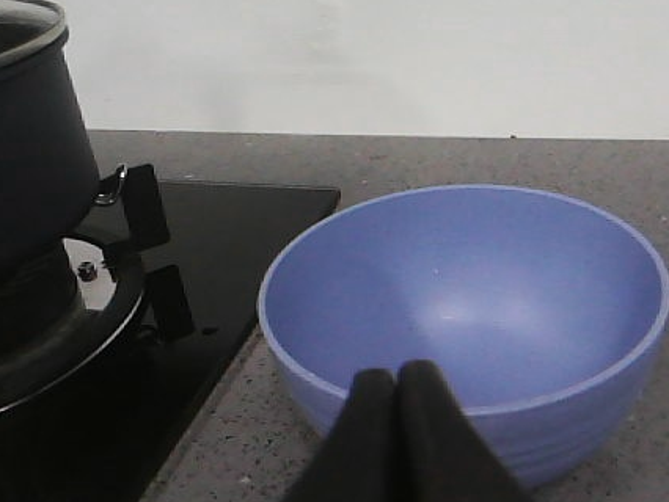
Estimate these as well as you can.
depth order the spot at pixel (261, 107) vs the light-blue bowl located at (467, 309) - farther	the spot at pixel (261, 107)
viewer distance to the spot at pixel (605, 429)	9.5 inches
direct distance the spot at pixel (589, 259)–the light-blue bowl located at (467, 309)	2.4 inches
the spot at pixel (562, 269) distance to camera	12.8 inches
